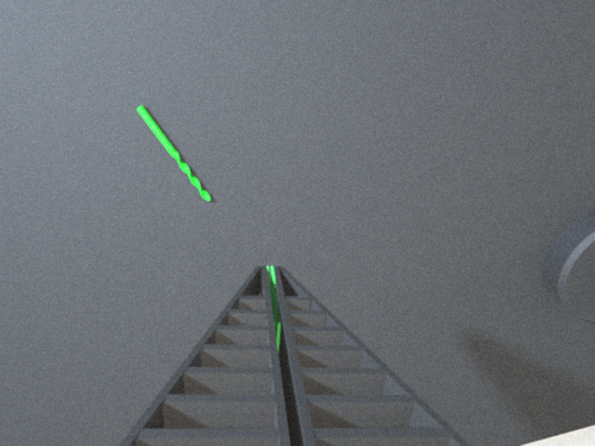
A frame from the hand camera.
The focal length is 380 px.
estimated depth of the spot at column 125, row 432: 34.1 centimetres
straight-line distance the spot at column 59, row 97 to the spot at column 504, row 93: 26.6 centimetres
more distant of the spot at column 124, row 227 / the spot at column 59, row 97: the spot at column 124, row 227
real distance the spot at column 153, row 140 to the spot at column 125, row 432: 27.7 centimetres
